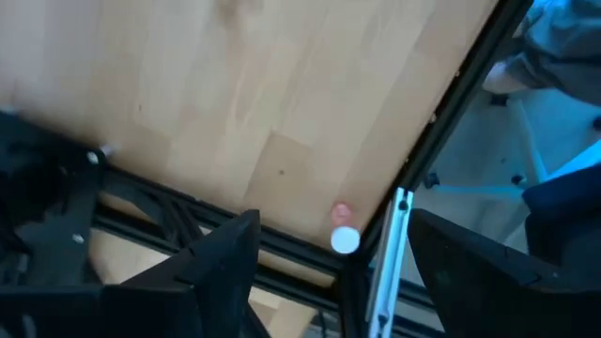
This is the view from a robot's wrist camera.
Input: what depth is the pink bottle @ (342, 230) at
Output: 29.1 centimetres
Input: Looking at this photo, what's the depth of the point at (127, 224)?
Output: 35.3 centimetres
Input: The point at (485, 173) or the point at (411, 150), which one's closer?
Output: the point at (411, 150)
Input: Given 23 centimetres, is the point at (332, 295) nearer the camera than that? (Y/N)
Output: N
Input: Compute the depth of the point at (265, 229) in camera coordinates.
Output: 35.8 centimetres
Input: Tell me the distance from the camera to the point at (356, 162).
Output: 32.8 centimetres
